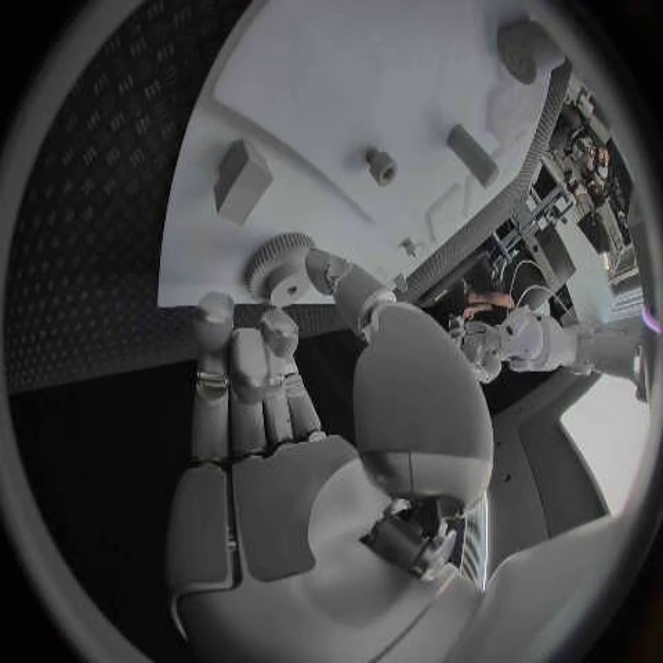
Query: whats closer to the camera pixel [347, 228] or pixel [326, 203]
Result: Pixel [326, 203]
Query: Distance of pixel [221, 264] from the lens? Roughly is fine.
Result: 11cm
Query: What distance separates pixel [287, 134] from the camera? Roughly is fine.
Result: 6cm
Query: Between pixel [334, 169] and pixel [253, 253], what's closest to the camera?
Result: Pixel [334, 169]
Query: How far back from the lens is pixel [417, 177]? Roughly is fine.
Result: 11cm
